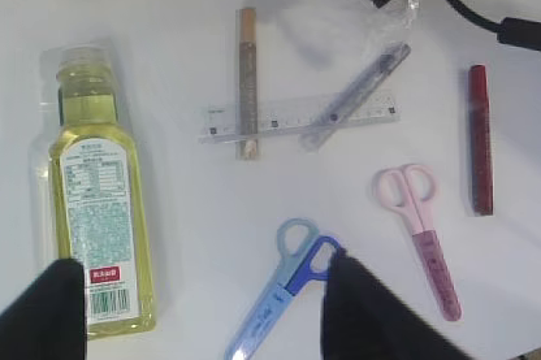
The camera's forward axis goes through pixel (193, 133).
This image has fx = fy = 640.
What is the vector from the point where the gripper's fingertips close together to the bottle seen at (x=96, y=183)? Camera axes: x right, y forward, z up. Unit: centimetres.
(-6.6, 29.5, -0.1)
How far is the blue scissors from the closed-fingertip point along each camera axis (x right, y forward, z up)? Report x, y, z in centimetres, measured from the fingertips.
(7.3, 35.5, -7.2)
